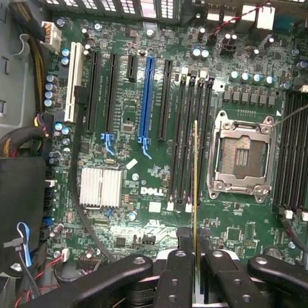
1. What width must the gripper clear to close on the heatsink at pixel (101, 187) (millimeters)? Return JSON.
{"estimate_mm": 45}
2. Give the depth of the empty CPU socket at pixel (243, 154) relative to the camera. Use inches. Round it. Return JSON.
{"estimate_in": 12}
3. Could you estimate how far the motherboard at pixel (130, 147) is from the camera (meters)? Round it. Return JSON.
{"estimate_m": 0.29}
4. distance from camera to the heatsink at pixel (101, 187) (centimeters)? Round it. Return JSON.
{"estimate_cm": 29}
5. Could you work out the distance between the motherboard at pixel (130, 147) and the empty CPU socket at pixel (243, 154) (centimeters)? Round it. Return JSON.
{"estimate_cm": 13}
